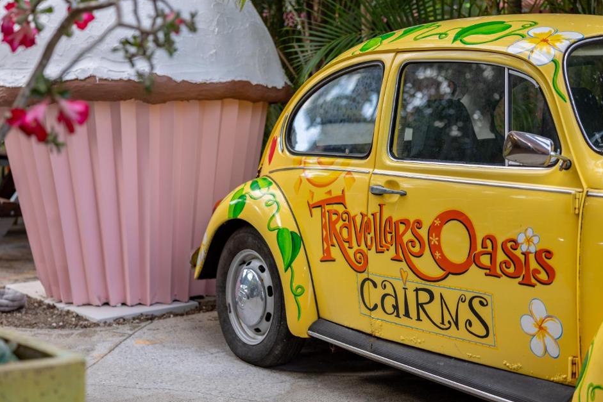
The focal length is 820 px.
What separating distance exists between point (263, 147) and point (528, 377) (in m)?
3.98

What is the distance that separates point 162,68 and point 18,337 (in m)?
3.17

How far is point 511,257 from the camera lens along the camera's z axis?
10.6 feet

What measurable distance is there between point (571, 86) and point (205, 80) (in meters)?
2.68

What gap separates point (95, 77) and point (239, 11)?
1.16 metres

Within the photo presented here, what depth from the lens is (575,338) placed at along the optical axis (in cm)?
304

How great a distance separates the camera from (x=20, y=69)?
5316 mm

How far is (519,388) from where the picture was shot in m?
3.16

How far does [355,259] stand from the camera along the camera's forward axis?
12.9 feet

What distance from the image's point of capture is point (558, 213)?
3.08 metres

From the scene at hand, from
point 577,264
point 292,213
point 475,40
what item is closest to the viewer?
point 577,264

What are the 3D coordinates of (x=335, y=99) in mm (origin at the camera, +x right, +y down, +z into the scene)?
(179, -529, 4305)

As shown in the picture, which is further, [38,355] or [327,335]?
[327,335]

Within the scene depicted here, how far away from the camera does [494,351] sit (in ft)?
10.9

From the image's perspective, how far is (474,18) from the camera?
3913 mm

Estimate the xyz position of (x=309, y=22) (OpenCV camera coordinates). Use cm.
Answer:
(7, -146, 674)

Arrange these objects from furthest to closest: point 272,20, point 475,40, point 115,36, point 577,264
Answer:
point 272,20
point 115,36
point 475,40
point 577,264

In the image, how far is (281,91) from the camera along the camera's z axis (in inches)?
229

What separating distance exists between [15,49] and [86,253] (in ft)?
11.3

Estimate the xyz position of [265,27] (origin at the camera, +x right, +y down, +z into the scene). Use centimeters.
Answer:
(-26, -124, 592)

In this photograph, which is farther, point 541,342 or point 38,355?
point 541,342

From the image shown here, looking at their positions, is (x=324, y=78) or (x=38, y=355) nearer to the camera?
(x=38, y=355)

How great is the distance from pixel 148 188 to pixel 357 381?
200 cm
